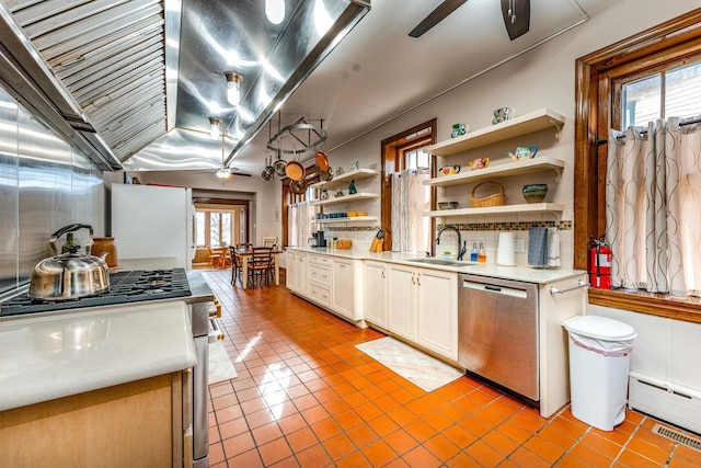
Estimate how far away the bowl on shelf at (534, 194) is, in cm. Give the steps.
Endpoints: (521, 190), (547, 190)
Real span ≈ 20.6 cm
Apparent span = 547 - 521 = 26 px
Focal length ≈ 300 px
Distance from the camera = focal length * real span / apparent span = 300 * 20.6 / 26 = 237.7 cm
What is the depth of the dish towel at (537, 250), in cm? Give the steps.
Endpoints: (538, 227), (536, 268)
Real span ≈ 32.0 cm
Apparent span = sqrt((538 - 536)^2 + (268 - 227)^2) = 41 px
Distance from the camera = focal length * real span / apparent span = 300 * 32.0 / 41 = 234.1 cm
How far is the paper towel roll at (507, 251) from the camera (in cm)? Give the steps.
Endpoints: (506, 231), (506, 266)
Real span ≈ 29.4 cm
Apparent span = 266 - 231 = 35 px
Distance from the camera = focal length * real span / apparent span = 300 * 29.4 / 35 = 252.0 cm
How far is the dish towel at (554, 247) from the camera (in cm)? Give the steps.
Endpoints: (554, 227), (553, 267)
Real span ≈ 31.9 cm
Apparent span = sqrt((554 - 553)^2 + (267 - 227)^2) = 40 px
Distance from the camera = focal length * real span / apparent span = 300 * 31.9 / 40 = 239.2 cm
